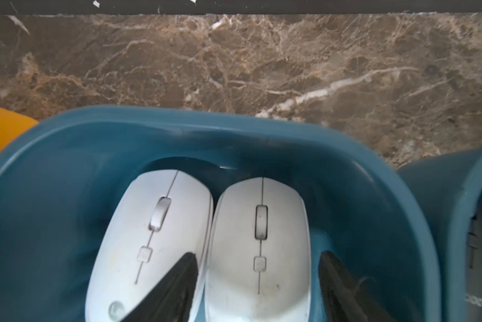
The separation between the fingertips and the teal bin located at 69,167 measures 10 centimeters.
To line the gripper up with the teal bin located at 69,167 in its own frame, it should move 8 centimeters left and 5 centimeters up.
